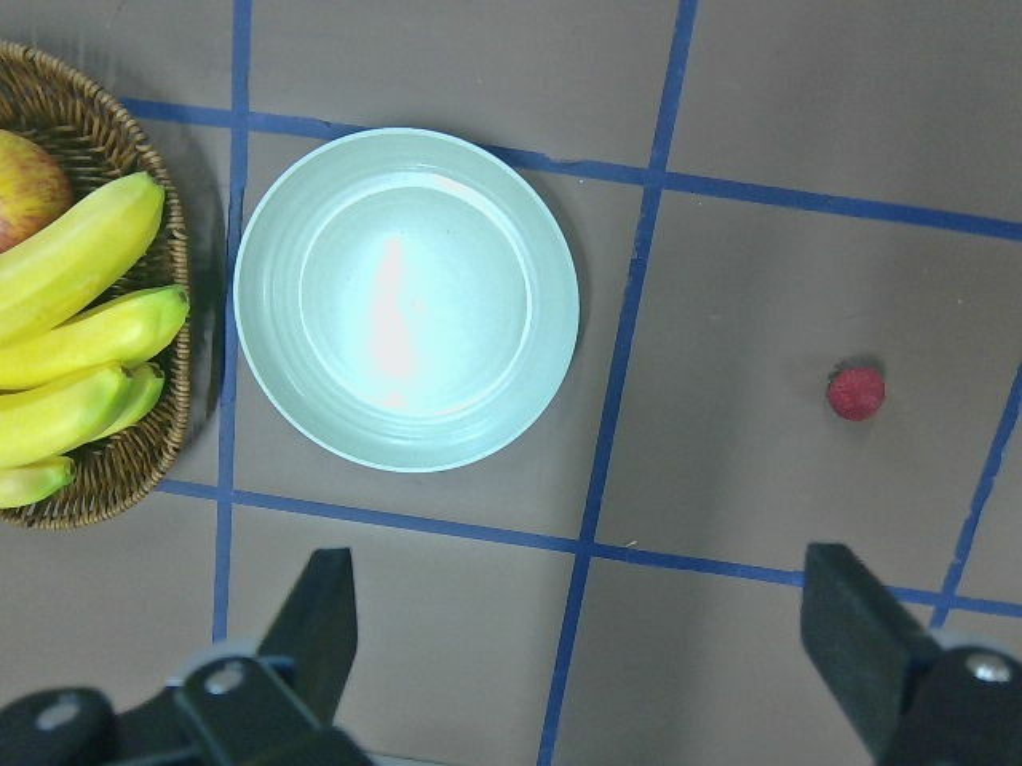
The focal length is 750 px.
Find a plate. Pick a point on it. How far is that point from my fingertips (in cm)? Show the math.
Where the fingertips would meet: pixel (577, 561), depth ≈ 15.9 cm
Plate: pixel (406, 286), depth ≈ 44.0 cm
Ahead = object depth - fingertip depth = 44.0 - 15.9 = 28.1 cm
Right of the fingertips ≈ -8.0 cm
Down from the fingertips ≈ -9.4 cm
Straight-line distance = √(ahead² + right² + down²) = √(28.1² + (-8.0)² + (-9.4)²) = 30.7 cm
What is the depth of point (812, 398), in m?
0.455
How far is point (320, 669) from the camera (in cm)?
12.1
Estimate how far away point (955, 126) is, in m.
0.408
